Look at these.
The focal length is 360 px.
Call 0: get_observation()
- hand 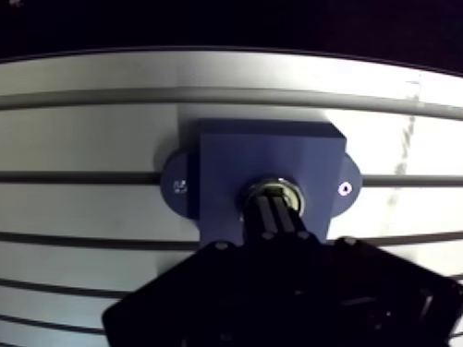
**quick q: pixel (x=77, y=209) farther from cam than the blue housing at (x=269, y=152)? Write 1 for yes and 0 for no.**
1

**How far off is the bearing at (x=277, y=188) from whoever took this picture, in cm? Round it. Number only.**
18

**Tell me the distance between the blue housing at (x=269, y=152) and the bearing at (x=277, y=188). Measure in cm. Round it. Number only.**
2

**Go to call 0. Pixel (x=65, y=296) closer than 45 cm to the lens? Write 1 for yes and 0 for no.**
1

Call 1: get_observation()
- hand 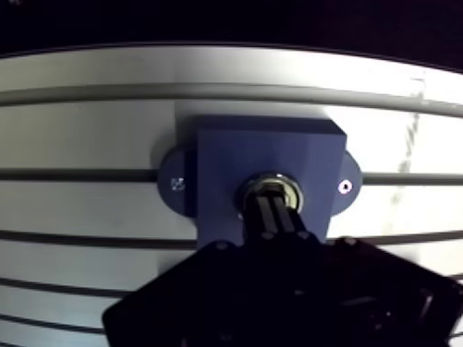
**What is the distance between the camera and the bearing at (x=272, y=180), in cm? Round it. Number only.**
18

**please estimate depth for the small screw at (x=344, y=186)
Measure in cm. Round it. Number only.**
20

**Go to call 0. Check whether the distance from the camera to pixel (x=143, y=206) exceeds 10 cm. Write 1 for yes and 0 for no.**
1

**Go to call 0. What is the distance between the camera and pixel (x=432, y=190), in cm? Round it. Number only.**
22

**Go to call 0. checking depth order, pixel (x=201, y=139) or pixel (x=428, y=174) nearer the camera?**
pixel (x=201, y=139)

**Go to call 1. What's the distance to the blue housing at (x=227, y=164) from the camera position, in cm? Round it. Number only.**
18

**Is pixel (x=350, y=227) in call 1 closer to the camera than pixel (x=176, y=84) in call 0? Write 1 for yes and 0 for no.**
0

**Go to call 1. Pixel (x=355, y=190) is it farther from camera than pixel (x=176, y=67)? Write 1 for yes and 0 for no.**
1

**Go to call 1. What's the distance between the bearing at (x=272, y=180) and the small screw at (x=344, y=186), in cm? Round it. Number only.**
5

